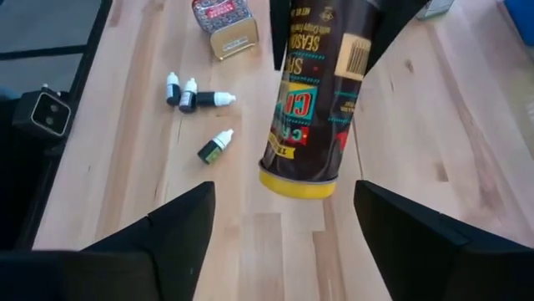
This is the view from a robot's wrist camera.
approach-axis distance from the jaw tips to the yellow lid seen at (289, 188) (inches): 1.5
